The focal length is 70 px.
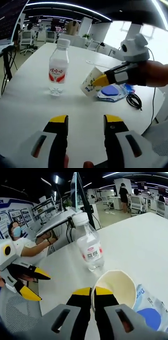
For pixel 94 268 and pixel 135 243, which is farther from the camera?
pixel 135 243

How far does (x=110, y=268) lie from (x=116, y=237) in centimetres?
17.3

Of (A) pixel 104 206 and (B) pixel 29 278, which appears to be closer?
(B) pixel 29 278

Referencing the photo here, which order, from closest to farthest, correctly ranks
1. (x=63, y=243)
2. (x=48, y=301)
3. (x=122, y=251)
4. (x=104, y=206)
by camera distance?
(x=48, y=301) < (x=122, y=251) < (x=63, y=243) < (x=104, y=206)

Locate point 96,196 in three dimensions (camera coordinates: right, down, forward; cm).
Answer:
(70.7, -397.4, 369.3)

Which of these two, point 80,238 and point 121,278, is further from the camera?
point 80,238

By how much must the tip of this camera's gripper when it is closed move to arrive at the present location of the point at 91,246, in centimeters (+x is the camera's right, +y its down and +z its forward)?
(-0.7, -7.1, 2.5)

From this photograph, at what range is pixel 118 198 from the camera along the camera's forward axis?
2.402 m

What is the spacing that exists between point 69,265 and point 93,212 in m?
0.381

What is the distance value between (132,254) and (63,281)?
26.5cm

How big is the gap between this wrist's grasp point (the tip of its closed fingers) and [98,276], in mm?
92

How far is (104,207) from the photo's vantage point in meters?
3.518

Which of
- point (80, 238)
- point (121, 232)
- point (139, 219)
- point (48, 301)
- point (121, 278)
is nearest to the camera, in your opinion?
point (121, 278)

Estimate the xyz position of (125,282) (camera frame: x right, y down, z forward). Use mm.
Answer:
(71, 47, 108)

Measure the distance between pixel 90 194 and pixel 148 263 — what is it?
5.474m

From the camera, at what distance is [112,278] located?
0.112m

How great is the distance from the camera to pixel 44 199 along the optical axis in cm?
293.0

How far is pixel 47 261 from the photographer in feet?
1.167

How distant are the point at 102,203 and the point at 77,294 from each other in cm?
473.8

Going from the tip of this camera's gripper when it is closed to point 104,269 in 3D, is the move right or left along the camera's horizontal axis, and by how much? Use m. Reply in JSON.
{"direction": "right", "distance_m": 0.043}

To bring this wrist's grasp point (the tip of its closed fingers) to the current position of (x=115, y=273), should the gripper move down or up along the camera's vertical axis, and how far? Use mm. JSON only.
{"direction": "up", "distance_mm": 25}

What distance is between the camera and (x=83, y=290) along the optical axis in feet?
0.307

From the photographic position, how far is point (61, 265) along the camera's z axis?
0.298m

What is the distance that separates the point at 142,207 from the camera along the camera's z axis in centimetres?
143.5

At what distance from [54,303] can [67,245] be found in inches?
11.60

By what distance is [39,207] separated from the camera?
3.089 m

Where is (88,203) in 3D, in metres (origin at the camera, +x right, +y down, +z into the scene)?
(0.018, -0.335, 0.380)
